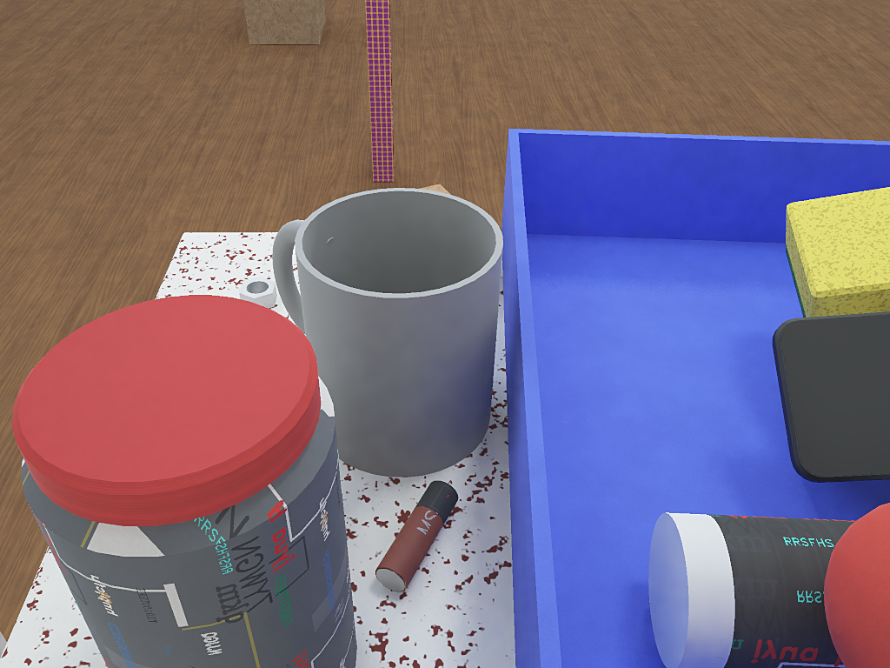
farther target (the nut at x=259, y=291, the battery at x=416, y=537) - the nut
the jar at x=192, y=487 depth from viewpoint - 17.5cm
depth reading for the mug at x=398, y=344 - 31.2cm
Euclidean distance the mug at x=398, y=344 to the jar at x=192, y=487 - 14.6cm
